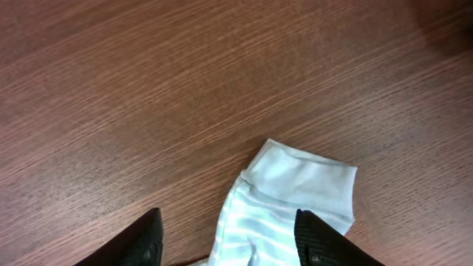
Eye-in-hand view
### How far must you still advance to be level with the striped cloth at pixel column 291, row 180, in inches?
About 2.7 in along the axis.

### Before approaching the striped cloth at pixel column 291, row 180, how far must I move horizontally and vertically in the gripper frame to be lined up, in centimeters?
You'd move 4.0 cm right and 3.1 cm down.

